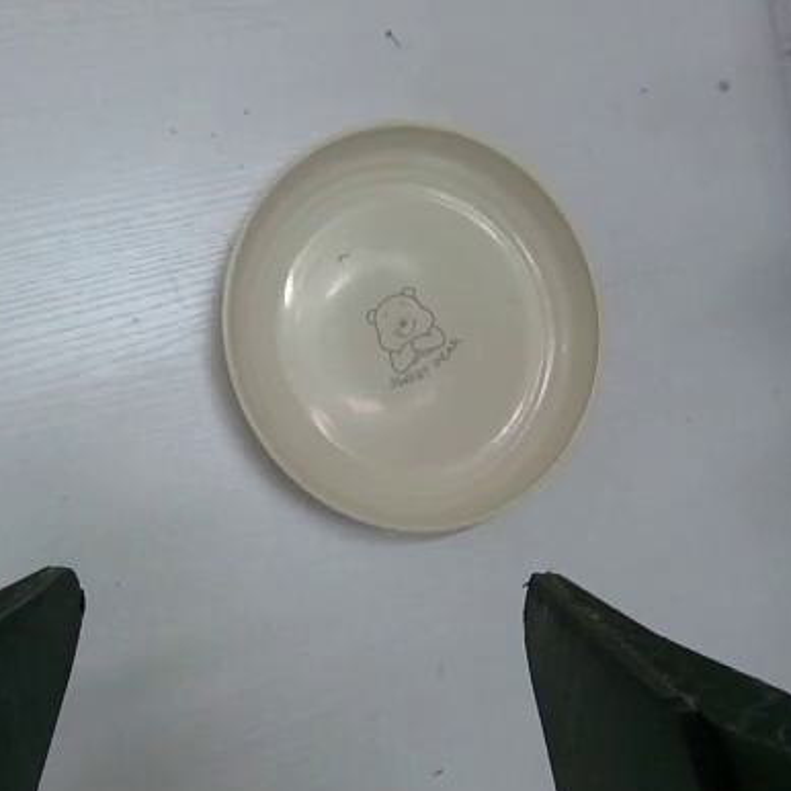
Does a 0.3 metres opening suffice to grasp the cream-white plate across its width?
Yep
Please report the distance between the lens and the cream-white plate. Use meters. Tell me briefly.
Close to 0.411 metres.
